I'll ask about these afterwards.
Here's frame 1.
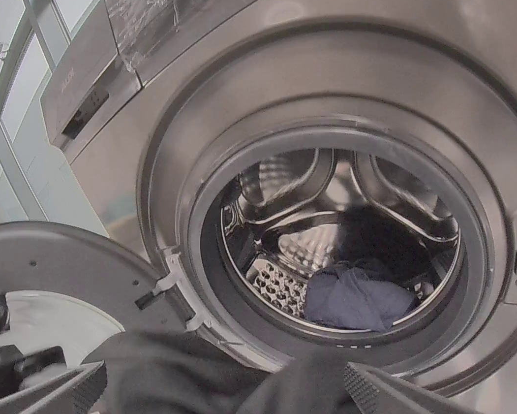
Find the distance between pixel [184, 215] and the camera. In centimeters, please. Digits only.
28.0
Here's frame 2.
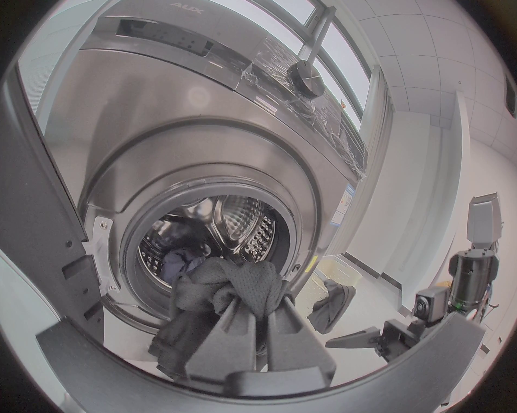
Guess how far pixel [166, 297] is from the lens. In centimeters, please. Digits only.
23.4
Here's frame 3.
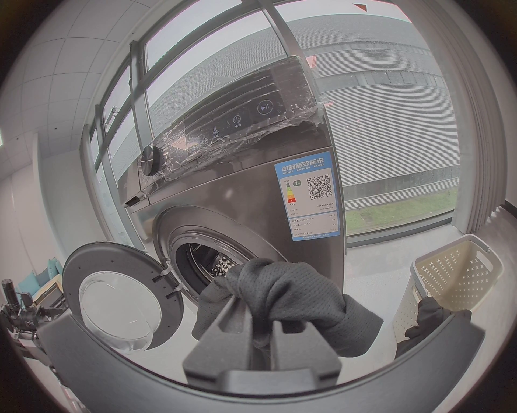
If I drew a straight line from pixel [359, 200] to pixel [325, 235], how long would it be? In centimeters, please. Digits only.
87.6
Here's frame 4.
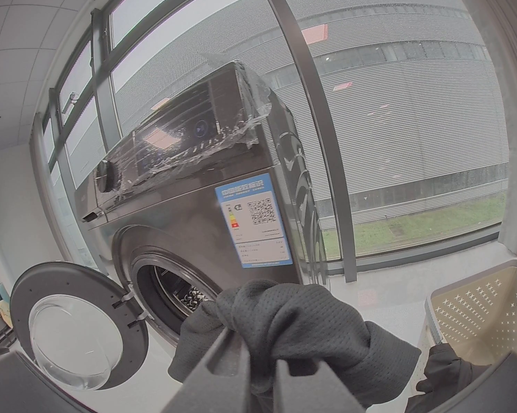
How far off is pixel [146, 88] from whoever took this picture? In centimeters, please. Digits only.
103.5
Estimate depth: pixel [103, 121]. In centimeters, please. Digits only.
110.2
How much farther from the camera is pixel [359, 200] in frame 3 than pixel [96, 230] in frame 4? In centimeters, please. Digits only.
45.2
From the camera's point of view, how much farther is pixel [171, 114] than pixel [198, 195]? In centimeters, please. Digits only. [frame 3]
79.3
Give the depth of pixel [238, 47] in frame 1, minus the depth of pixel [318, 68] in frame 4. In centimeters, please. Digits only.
-50.5
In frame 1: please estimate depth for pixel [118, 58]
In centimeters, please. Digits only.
20.4
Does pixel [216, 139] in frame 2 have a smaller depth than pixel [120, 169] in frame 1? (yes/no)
yes
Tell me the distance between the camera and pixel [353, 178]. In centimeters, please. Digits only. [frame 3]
78.0
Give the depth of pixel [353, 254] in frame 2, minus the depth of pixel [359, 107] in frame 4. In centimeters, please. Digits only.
130.8
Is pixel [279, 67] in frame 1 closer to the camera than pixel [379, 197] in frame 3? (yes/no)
yes
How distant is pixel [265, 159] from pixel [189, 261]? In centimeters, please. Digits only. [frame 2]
34.4
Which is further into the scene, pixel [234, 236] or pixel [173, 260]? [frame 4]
pixel [173, 260]
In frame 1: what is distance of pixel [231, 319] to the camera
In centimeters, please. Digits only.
33.0
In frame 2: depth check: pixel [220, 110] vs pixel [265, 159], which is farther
pixel [265, 159]
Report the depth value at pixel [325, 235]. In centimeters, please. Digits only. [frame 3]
17.5
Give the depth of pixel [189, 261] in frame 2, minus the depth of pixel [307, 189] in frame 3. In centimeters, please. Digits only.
19.5
